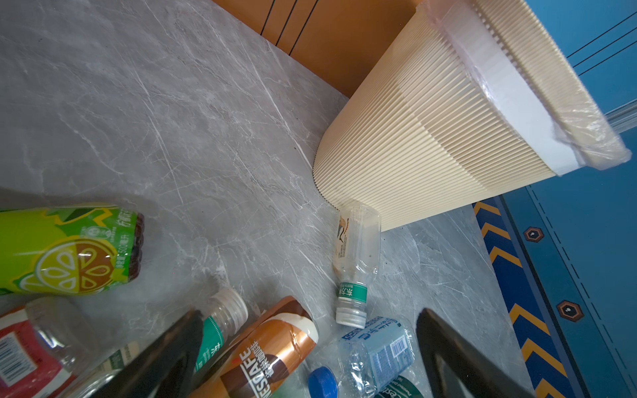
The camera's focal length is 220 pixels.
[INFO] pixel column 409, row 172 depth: 29 cm
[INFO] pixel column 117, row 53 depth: 30 cm
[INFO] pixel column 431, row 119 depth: 24 cm
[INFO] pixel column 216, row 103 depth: 35 cm
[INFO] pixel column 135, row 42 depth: 32 cm
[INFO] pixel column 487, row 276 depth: 63 cm
